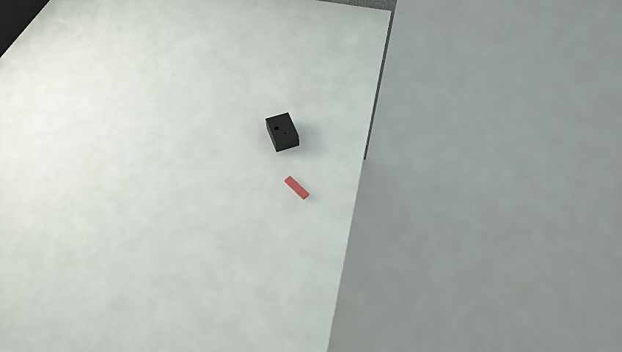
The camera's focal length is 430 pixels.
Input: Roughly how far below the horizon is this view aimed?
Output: ~58°
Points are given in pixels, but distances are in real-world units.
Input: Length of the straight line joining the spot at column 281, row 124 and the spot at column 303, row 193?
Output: ~7in
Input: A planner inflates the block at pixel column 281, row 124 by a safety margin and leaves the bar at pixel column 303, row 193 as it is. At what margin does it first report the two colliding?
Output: ~3in
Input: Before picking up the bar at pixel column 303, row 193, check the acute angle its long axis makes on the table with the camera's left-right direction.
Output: ~47°
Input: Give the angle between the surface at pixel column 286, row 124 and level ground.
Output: ~0°
